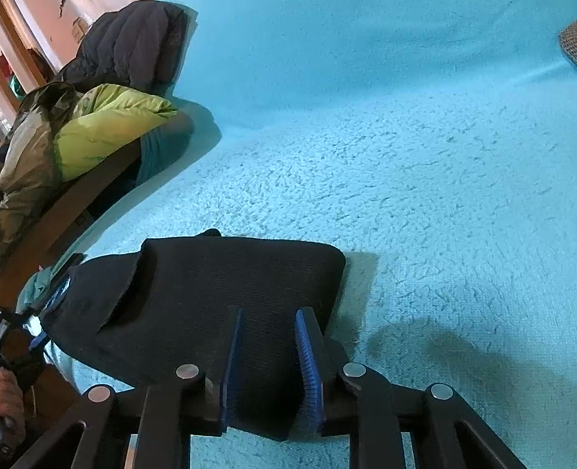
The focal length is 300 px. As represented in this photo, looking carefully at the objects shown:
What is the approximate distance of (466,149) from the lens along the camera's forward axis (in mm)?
257

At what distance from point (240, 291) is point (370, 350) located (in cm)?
9.3

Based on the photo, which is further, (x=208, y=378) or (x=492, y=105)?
(x=492, y=105)

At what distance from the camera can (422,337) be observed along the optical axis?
5.64 inches

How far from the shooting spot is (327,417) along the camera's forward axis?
66 millimetres

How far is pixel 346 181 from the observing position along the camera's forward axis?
299 millimetres

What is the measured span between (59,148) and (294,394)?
2.295 ft

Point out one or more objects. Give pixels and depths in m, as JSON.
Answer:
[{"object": "turquoise fleece blanket", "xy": [425, 149], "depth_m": 0.287}, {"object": "black pants", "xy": [200, 292], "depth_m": 0.206}]

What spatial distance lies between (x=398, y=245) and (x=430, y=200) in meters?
0.056

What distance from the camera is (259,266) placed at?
0.203 metres

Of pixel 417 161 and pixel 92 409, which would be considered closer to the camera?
pixel 92 409

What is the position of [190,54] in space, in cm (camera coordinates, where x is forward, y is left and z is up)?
(61.5, 23.7, 45.7)

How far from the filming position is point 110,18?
0.613m

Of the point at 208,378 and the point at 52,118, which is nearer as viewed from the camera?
the point at 208,378

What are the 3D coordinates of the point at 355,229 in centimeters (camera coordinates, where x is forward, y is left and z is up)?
(23.5, -5.4, 0.4)

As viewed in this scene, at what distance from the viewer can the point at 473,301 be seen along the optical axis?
0.143 metres

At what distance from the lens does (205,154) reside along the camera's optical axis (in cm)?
68.2

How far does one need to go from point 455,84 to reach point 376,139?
0.794 ft
